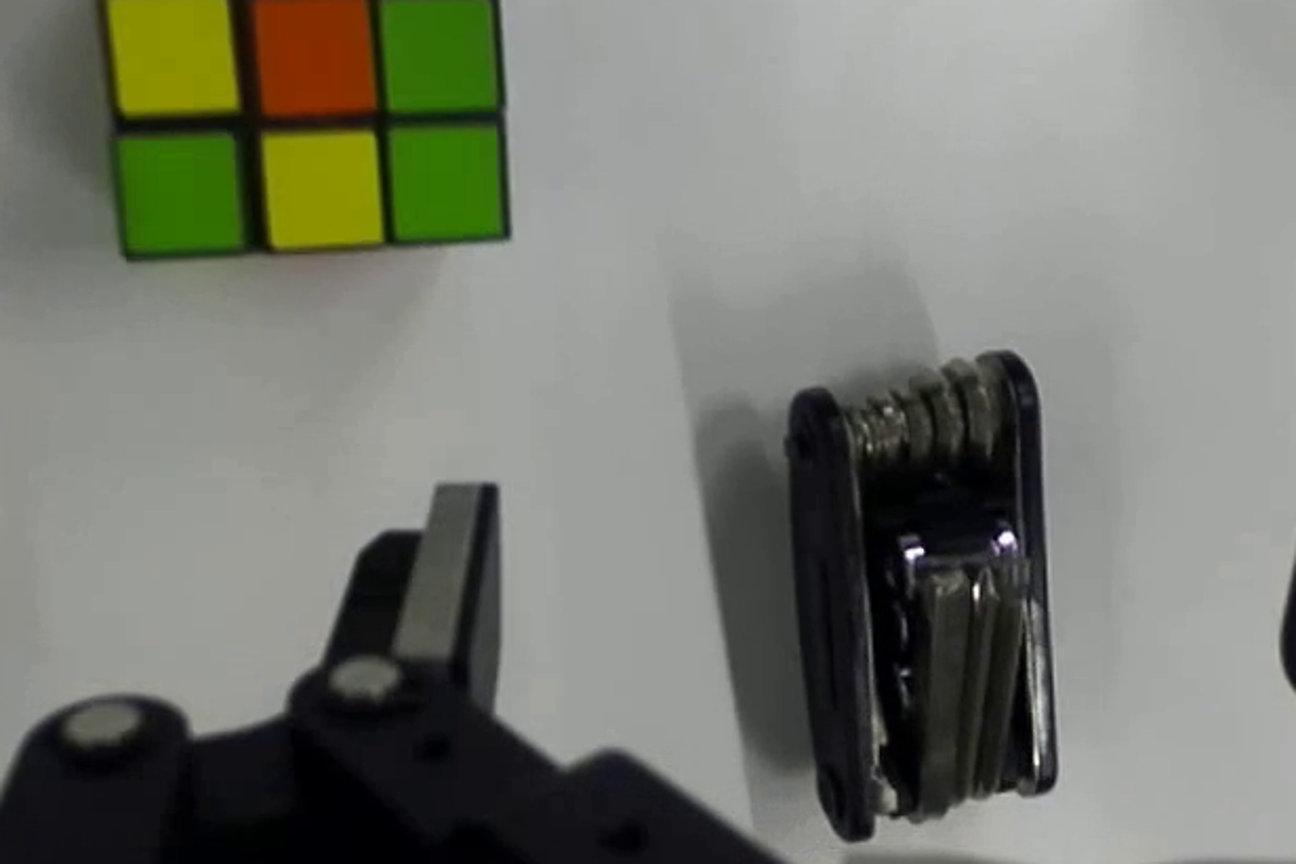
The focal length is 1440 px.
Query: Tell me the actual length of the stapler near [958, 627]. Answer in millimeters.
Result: 83 millimeters
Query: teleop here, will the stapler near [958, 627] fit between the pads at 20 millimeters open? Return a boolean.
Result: false
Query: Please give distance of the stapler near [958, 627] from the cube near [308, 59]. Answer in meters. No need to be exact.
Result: 0.14 meters
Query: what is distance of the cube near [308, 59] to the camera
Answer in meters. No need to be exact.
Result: 0.19 meters
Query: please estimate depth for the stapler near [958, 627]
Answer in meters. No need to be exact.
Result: 0.25 meters
